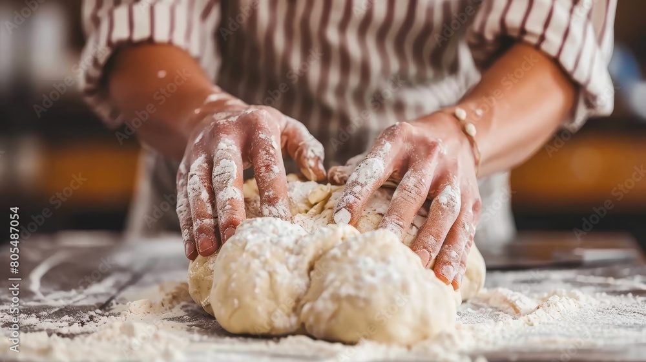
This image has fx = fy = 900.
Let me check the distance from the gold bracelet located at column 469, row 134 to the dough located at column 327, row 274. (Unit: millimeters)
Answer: Measured point to point, the gold bracelet located at column 469, row 134 and the dough located at column 327, row 274 are 266 mm apart.
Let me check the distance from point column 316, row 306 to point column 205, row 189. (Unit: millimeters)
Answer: Measured point to point, point column 316, row 306 and point column 205, row 189 are 182 mm apart.
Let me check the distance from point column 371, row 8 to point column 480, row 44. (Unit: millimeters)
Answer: Measured point to point, point column 371, row 8 and point column 480, row 44 are 155 mm apart.
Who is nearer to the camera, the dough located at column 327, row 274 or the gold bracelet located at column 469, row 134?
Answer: From the camera's viewpoint, the closer of the dough located at column 327, row 274 and the gold bracelet located at column 469, row 134 is the dough.
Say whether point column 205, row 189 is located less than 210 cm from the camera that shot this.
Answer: yes
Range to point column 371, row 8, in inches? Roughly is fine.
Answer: From the viewpoint of this photo, point column 371, row 8 is 47 in away.
